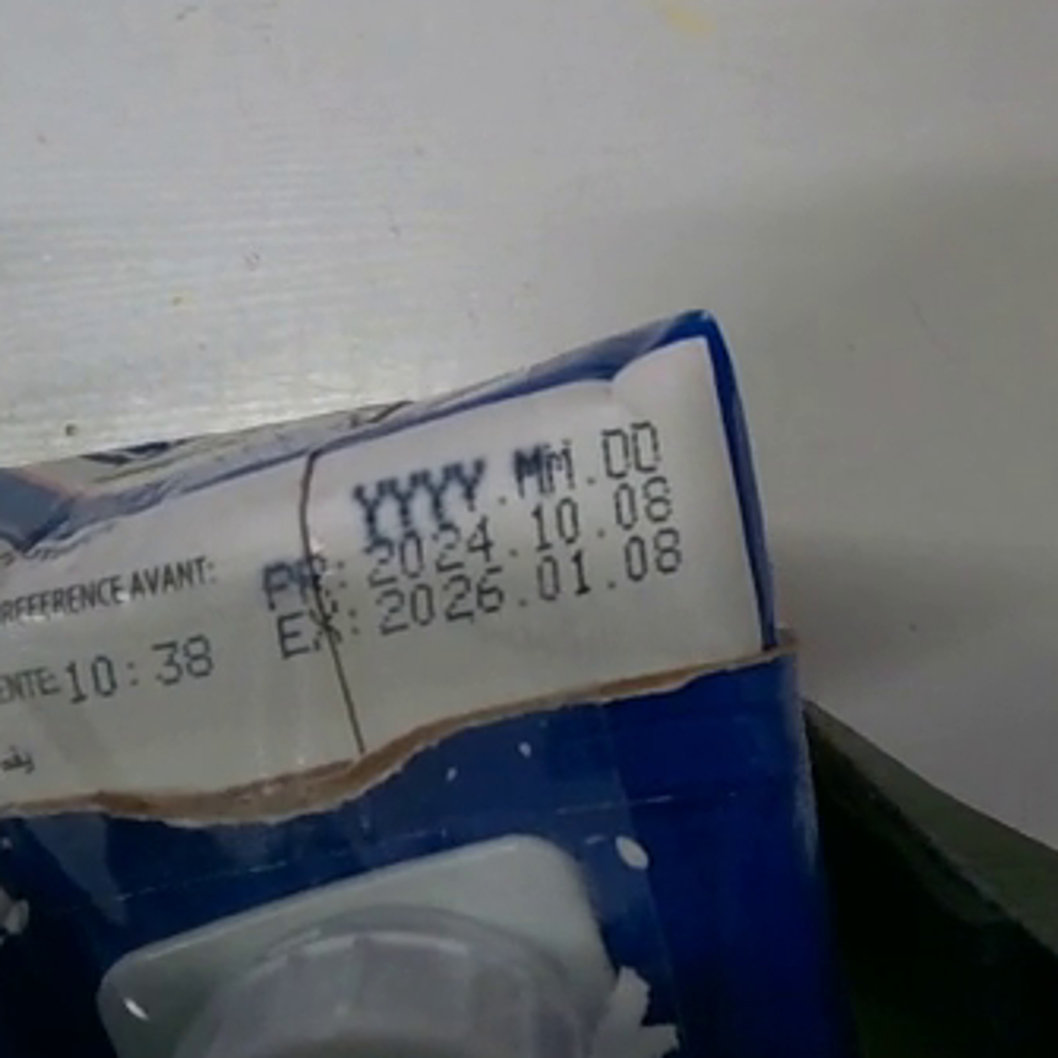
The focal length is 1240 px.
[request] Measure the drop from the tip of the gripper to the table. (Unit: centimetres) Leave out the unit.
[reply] 15.6
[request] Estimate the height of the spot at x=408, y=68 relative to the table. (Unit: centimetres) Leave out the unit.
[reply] 0.0
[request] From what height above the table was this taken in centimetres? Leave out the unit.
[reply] 30.4
